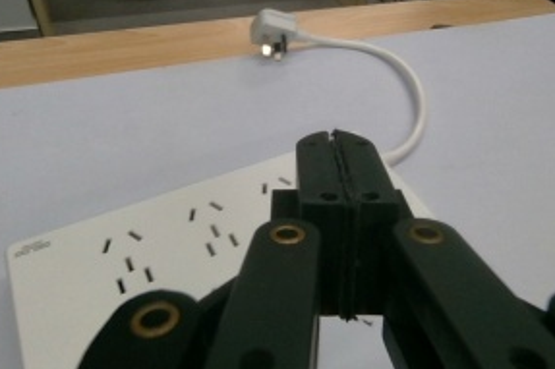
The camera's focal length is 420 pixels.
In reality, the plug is 4 centimeters wide.
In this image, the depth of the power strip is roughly 21 centimeters.
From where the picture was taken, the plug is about 36 centimeters away.
